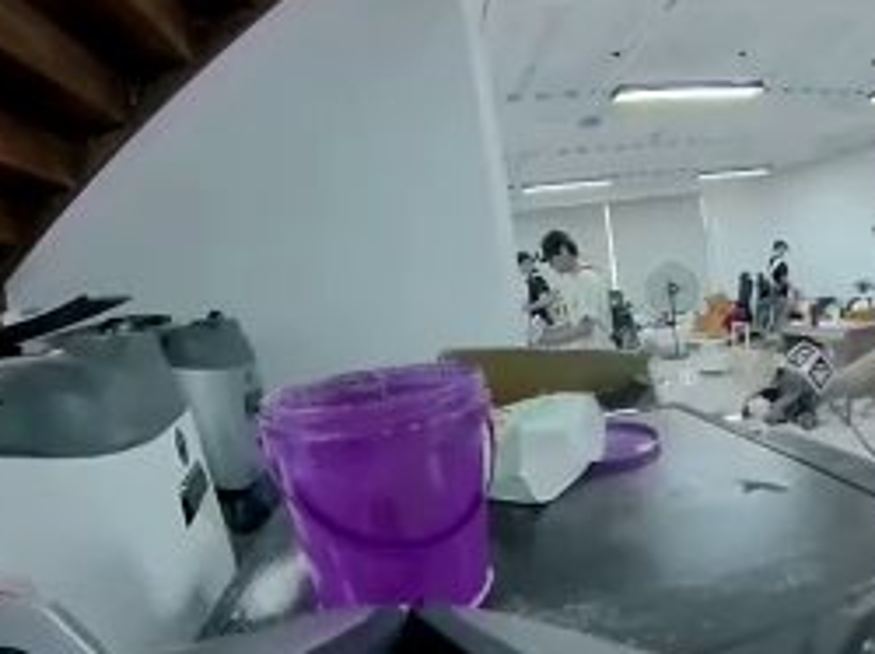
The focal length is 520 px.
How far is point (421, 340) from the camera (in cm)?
173.1
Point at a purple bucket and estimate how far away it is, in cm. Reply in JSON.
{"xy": [379, 459], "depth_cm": 31.3}
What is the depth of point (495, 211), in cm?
172.0
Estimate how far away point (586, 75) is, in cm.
345.6
